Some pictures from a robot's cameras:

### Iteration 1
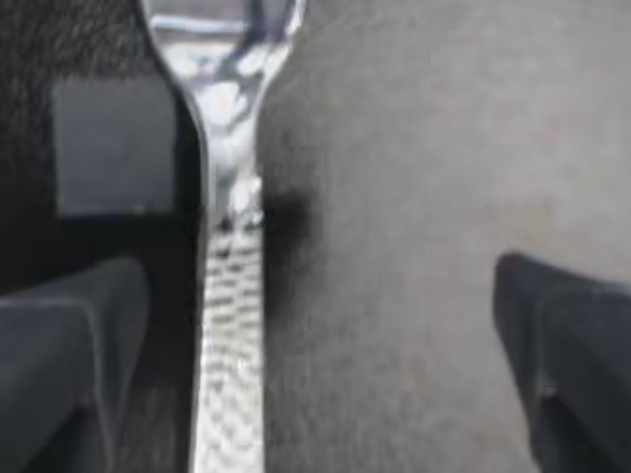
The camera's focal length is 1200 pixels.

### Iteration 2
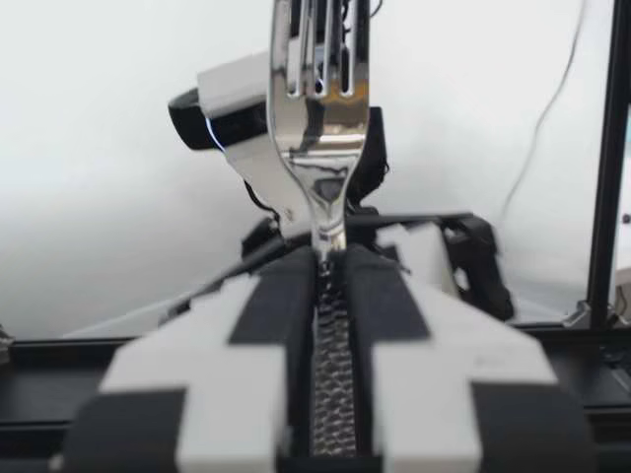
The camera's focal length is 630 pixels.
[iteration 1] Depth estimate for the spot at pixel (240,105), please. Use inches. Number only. 7.0
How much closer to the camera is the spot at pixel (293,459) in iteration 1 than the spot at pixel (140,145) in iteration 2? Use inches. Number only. 21.2
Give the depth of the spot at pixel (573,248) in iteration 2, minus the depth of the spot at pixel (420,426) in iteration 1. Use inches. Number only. 22.1
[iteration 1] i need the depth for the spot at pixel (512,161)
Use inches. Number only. 7.6
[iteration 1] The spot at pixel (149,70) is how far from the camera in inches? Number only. 7.0
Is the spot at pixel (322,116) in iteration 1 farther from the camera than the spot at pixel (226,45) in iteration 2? no
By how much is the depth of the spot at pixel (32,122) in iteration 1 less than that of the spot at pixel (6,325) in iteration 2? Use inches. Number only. 24.2
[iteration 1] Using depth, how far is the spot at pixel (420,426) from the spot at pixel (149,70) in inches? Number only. 2.9
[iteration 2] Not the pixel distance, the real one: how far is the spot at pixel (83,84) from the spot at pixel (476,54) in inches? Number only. 17.4
